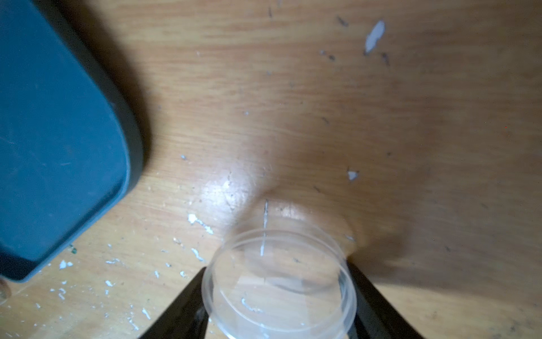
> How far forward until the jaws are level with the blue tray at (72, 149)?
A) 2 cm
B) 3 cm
B)
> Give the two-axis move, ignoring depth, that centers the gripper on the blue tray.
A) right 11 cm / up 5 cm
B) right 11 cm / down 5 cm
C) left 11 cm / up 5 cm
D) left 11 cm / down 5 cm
C)
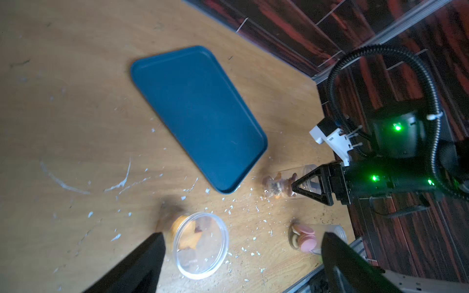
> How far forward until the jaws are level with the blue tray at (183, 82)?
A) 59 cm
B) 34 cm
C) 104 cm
B)
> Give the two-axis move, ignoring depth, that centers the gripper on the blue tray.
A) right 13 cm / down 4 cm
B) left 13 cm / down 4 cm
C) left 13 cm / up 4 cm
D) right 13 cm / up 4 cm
C)
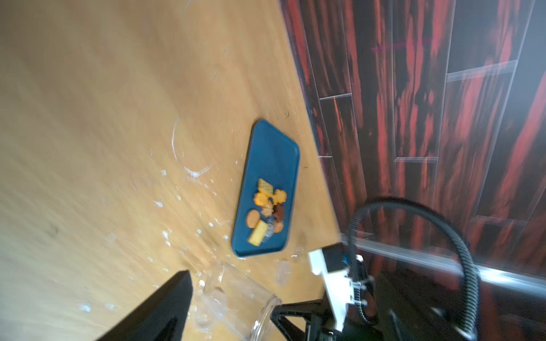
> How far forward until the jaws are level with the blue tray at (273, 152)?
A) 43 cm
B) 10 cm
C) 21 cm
A)
